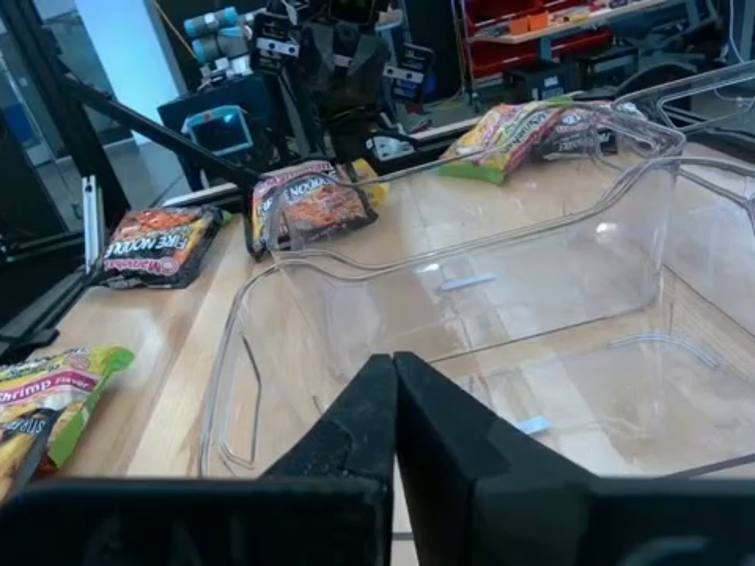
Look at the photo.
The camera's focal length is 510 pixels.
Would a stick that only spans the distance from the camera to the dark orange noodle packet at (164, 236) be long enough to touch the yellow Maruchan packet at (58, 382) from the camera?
Yes

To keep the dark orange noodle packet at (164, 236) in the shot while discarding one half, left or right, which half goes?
Right

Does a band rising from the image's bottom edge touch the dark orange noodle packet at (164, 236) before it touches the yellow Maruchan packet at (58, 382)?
No

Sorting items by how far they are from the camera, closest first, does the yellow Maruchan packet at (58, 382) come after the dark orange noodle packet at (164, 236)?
No

